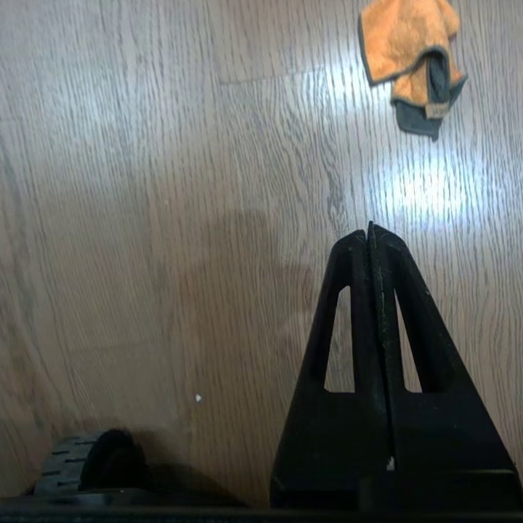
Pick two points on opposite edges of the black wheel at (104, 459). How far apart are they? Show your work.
Physical span ≈ 12.2 cm
Endpoints: (42, 466), (143, 456)
Span in pixels = √((143 − 42)² + (466 − 456)²) = 101 px
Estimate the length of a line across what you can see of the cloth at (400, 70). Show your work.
Physical span ≈ 10.3 cm
Endpoints: (366, 74), (453, 64)
Span in pixels = √((453 − 366)² + (74 − 64)²) = 88 px
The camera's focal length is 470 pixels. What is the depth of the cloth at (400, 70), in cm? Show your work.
Depth = focal length × physical span ÷ span in pixels = 470 × 10.3 ÷ 88 = 55.0 cm
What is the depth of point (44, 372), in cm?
60.1
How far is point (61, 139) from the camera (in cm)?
57.4
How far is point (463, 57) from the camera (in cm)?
54.8
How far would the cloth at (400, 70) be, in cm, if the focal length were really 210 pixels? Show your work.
Depth = focal length × physical span ÷ span in pixels = 210 × 10.3 ÷ 88 = 24.6 cm
